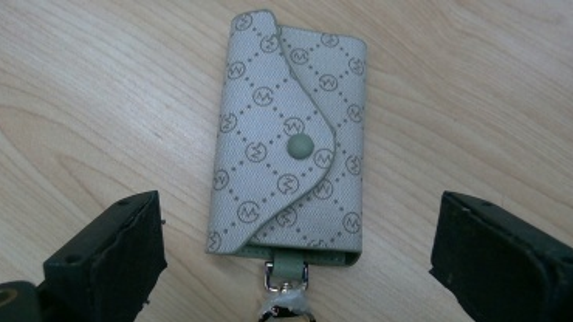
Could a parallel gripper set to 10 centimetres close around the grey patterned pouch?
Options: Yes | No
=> Yes
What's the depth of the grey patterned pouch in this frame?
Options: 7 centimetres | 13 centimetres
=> 13 centimetres
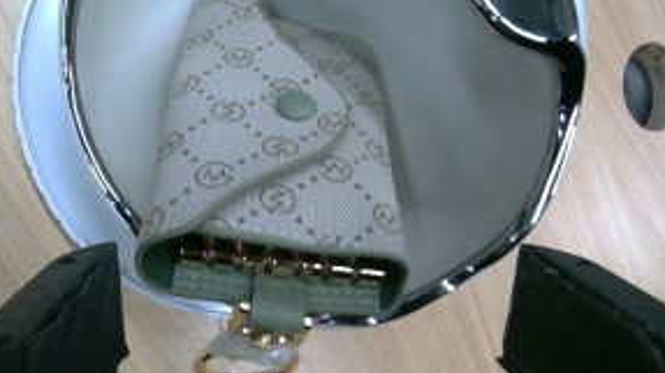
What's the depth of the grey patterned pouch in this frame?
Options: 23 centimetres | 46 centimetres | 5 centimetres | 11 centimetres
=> 11 centimetres
